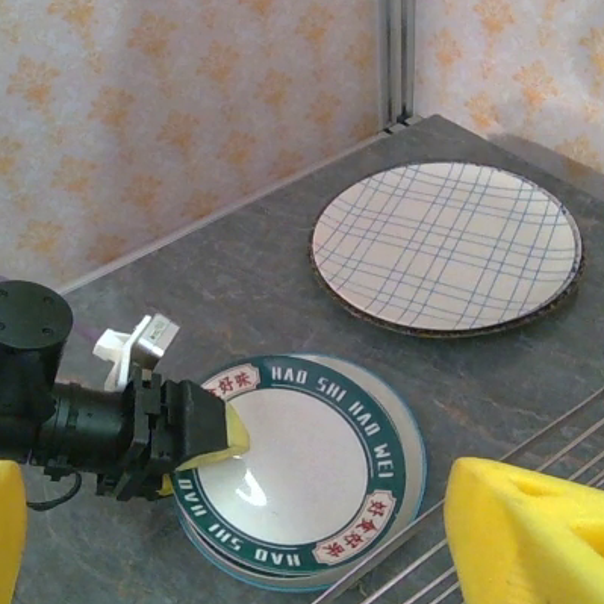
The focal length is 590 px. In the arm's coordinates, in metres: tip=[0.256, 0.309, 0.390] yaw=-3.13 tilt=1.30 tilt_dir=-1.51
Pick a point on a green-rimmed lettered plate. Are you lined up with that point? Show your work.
Green-rimmed lettered plate: pixel (326, 459)
Spot straight below the gripper: below the picture
Gap right in the picture ≈ 0.009 m
Gap up in the picture ≈ 0.199 m
Picture right, in the arm's axes = (cos(yaw), sin(yaw)) = (cos(-3.13), sin(-3.13)) = (-1.000, -0.012)
Picture up, in the arm's axes = (-sin(yaw), cos(yaw)) = (0.012, -1.000)
Move = gap right · picture right + gap up · picture up = 0.009 · (-1.000, -0.012) + 0.199 · (0.012, -1.000) = (-0.007, -0.199) m
New position = tip + move = (0.256, 0.309) + (-0.007, -0.199) = (0.249, 0.110) m
Distance to move = √((-0.007)² + (-0.199)²) = 0.199 m
Lined up (within 0.02 m)? 0.199 ≥ 0.02, so no
